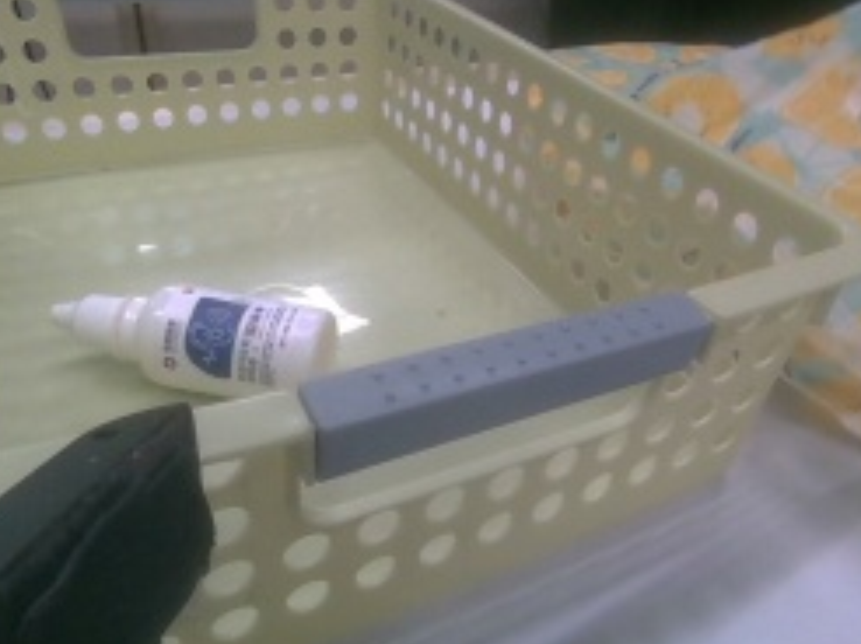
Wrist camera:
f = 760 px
1. Ignore everything else; how wide is the grey handle located at (407, 404), in centimeters? Just the number.
1.5
2. Looking at the small white bottle located at (218, 341), how wide is it, in centimeters? Just the number.
2.9
3. Checking: how far is the grey handle located at (407, 404) from the yellow basket located at (376, 166), in centimeters? Just the number.
27.7
